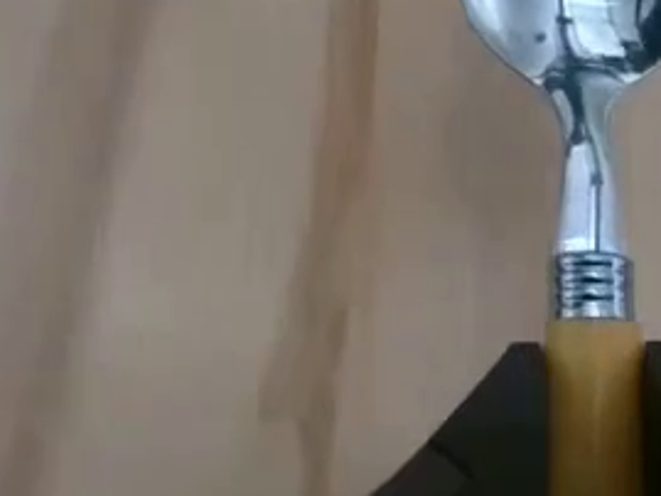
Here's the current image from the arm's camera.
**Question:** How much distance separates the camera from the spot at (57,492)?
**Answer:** roughly 0.144m

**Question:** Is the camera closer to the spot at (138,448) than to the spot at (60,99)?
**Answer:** yes

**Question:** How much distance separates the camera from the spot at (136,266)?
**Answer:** roughly 0.158m

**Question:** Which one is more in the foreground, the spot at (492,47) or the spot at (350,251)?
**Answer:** the spot at (492,47)

